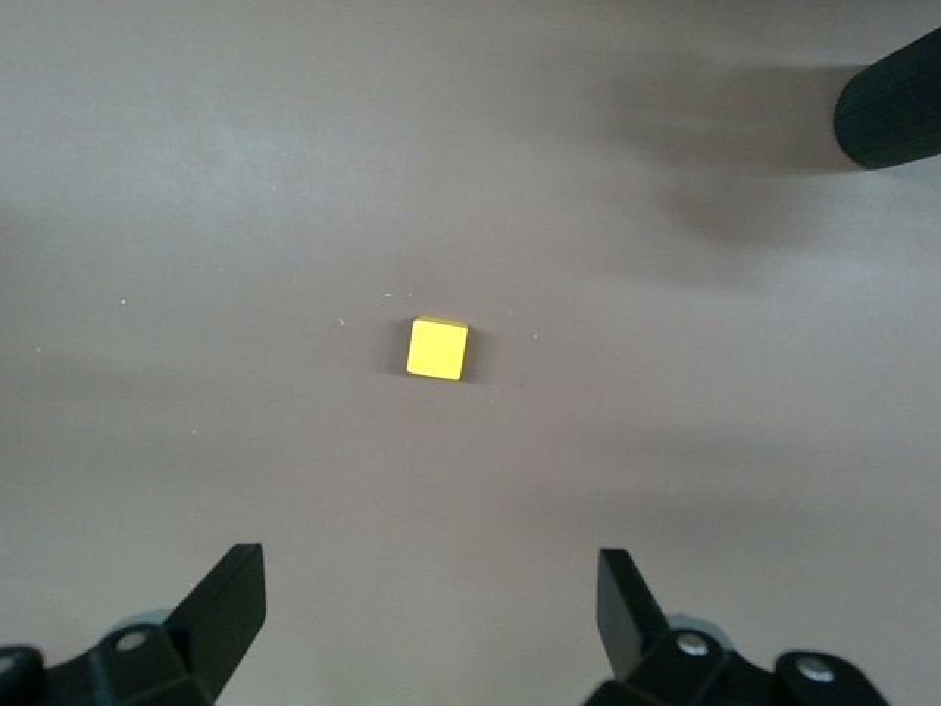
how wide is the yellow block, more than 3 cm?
yes

